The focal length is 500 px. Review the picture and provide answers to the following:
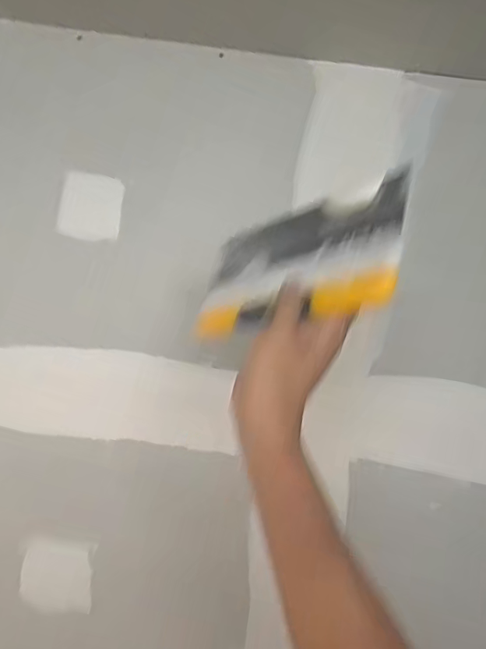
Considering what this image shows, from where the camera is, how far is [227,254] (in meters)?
0.566

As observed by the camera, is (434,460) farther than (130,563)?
No

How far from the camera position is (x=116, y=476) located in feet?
3.156

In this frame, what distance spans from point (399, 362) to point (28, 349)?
0.666 meters

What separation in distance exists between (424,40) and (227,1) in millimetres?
398

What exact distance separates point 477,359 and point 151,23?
0.892m

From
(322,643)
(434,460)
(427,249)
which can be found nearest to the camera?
(322,643)

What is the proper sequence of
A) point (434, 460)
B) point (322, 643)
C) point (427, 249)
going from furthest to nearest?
point (427, 249)
point (434, 460)
point (322, 643)

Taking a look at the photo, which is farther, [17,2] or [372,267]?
[17,2]

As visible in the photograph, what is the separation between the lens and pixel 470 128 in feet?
2.946

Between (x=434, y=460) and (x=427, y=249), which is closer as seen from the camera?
(x=434, y=460)

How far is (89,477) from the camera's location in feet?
3.097

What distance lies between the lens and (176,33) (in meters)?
1.029

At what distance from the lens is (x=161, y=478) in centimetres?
98.7

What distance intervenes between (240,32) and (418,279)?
63.0 cm

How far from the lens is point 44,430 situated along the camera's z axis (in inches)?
36.23

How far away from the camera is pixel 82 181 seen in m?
0.803

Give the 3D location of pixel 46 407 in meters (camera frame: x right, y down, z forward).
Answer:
(-0.360, 0.152, 0.913)

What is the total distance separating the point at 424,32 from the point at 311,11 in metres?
0.229

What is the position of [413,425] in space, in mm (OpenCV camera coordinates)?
(298, 176, 872)

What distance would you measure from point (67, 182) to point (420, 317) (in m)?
0.656

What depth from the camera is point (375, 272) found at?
1.239ft

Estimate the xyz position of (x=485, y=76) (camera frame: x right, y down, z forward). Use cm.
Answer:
(44.3, -45.3, 91.1)
